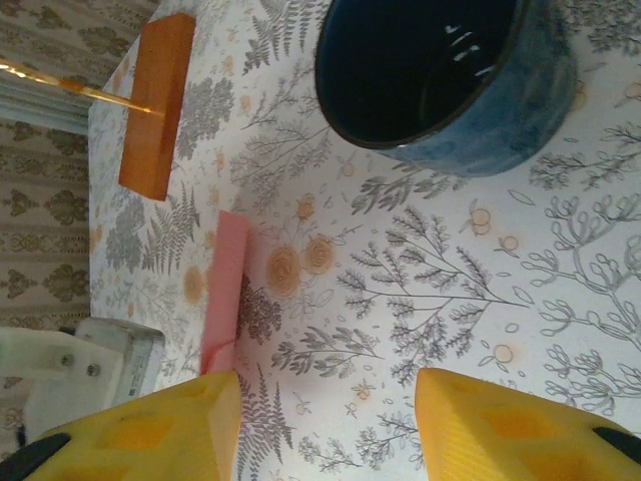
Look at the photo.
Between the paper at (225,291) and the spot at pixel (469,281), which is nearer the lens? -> The spot at pixel (469,281) is the nearer one.
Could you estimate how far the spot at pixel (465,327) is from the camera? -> Its depth is about 20.8 centimetres.
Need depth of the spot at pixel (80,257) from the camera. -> I'd estimate 72.1 centimetres.
